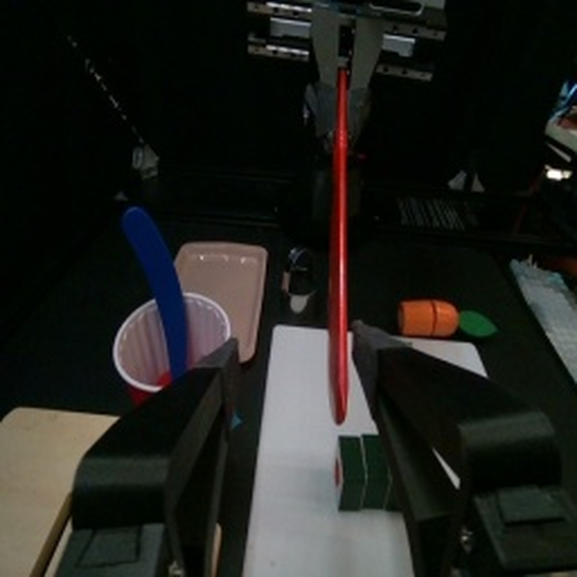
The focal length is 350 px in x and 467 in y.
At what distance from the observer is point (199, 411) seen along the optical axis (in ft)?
0.314

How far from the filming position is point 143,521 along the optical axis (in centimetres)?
6.9

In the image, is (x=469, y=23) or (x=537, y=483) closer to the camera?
(x=537, y=483)

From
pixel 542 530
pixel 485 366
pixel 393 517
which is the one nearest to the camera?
pixel 542 530

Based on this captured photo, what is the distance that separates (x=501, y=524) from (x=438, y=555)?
0.037m

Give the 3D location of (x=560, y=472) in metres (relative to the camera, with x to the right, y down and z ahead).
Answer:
(0.057, 0.028, 0.072)

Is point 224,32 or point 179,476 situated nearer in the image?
point 179,476

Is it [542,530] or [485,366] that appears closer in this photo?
[542,530]

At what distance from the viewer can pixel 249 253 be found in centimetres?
52.2

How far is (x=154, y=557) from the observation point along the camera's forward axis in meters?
0.067

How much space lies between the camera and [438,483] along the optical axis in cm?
10.6

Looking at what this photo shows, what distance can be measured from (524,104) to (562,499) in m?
0.666

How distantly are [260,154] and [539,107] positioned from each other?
0.491 m

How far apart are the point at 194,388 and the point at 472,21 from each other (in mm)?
636

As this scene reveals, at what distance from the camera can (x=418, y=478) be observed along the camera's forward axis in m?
0.107

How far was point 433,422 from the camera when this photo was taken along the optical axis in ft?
0.290

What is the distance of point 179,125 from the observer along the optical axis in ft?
2.197

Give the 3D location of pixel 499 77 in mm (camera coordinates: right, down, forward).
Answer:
(343, -266, 562)

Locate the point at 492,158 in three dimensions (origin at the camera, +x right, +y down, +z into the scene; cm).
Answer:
(36.7, -18.4, 62.1)

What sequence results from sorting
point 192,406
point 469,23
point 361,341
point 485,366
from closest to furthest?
point 192,406
point 361,341
point 485,366
point 469,23

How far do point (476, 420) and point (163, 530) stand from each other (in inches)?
2.74

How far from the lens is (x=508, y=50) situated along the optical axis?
0.543 meters
